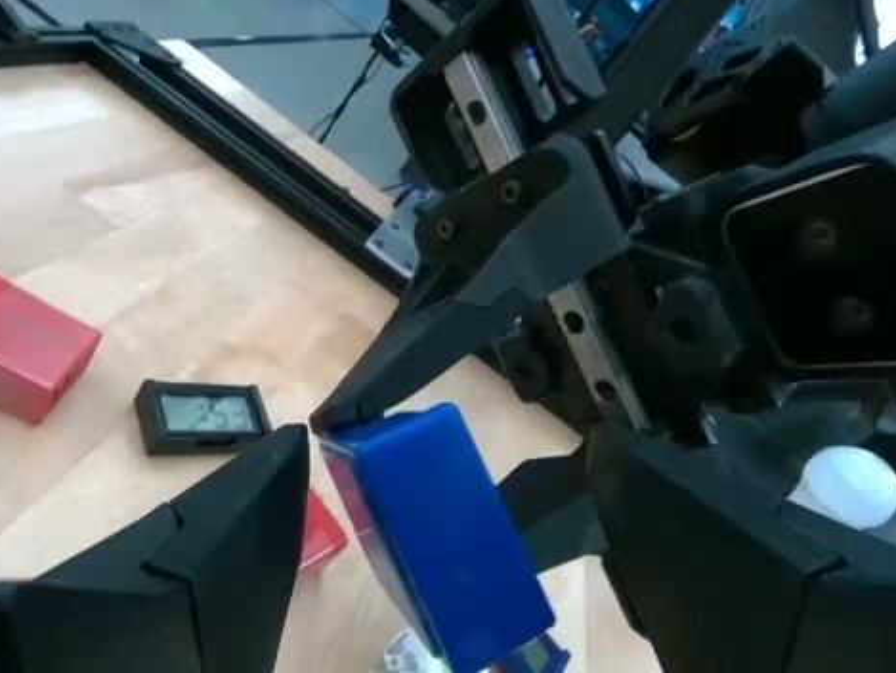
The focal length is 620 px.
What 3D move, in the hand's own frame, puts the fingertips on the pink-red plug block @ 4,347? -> Left by 16.9 cm, then down by 3.6 cm, then forward by 13.9 cm.
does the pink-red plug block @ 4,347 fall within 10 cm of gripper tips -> No.
